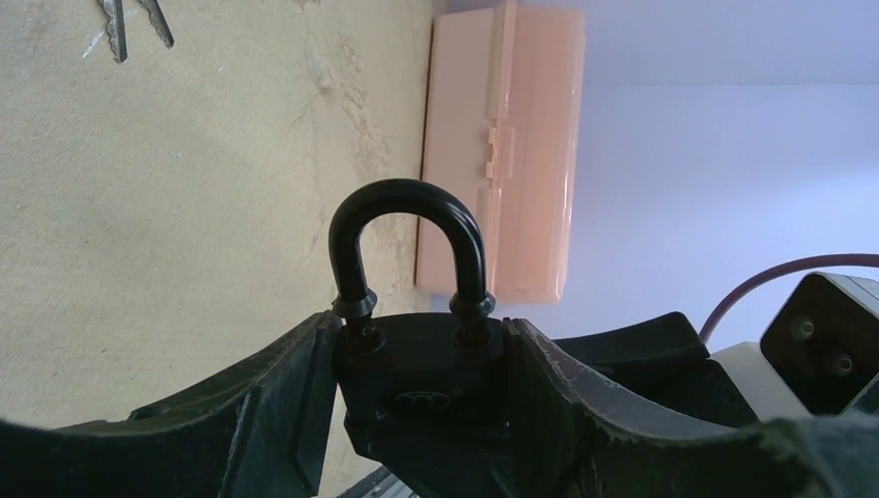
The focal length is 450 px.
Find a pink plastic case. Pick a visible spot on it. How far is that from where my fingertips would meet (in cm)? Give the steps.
Where the fingertips would meet: at (422, 326), depth ≈ 14.8 cm
Pink plastic case: at (508, 47), depth ≈ 59.7 cm
Ahead = object depth - fingertip depth = 59.7 - 14.8 = 44.9 cm
Right of the fingertips ≈ 9.1 cm
Down from the fingertips ≈ -30.1 cm
Total distance = √(ahead² + right² + down²) = √(44.9² + 9.1² + (-30.1)²) = 54.8 cm
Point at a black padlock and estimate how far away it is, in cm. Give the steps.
Position in the image: (419, 360)
Edges: (333, 305), (493, 299)
Size in pixels = √((493 - 333)² + (305 - 299)²) = 160 px
Physical size ≈ 4.6 cm
Depth = focal length · physical size / size in pixels = 450 · 4.6 / 160 = 12.9 cm
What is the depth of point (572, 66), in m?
0.592
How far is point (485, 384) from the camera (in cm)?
12.9
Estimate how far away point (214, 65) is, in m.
0.239
